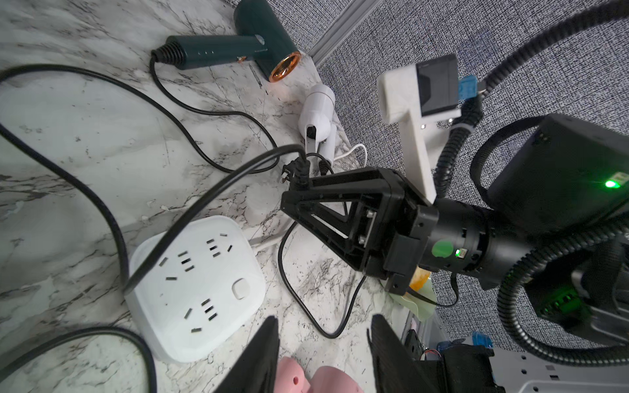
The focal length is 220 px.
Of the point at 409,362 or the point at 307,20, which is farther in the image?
the point at 307,20

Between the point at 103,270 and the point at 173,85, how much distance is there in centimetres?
19.9

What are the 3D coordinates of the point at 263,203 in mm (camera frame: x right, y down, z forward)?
(-78, 4, 300)

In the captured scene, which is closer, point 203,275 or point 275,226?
point 203,275

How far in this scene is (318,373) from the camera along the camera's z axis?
0.233 meters

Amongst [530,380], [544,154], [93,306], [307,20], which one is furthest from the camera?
[307,20]

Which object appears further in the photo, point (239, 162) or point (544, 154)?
point (239, 162)

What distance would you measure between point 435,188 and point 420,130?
37 mm

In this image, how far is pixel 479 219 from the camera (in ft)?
0.505

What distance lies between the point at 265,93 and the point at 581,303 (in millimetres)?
443

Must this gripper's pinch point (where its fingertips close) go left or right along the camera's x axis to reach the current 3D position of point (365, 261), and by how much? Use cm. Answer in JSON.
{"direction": "right", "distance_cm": 3.0}

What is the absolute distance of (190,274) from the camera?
6.91 inches

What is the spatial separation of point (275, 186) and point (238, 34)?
0.273 metres

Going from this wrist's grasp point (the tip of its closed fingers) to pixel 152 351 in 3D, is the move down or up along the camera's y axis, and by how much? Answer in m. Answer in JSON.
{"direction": "down", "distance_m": 0.054}

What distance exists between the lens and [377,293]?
435 millimetres

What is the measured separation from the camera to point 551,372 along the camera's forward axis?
273 millimetres

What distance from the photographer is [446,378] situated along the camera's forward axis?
33.4 centimetres

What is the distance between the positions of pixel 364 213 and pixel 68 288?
20.1cm

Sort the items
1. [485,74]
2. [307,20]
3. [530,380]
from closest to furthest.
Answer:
[530,380], [485,74], [307,20]

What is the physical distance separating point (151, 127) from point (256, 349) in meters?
0.241

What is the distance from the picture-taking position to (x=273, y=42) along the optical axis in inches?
14.50

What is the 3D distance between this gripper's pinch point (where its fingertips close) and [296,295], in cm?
18.7

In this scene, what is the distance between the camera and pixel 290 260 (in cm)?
29.8

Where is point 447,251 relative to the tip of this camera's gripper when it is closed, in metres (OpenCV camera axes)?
(0.088, -0.017, 0.058)

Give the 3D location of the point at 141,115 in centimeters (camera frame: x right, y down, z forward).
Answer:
(-17.8, -7.9, 21.8)

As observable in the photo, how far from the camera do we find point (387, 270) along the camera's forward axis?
5.45 inches

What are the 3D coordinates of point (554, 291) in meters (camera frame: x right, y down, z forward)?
(0.163, 0.060, 0.154)
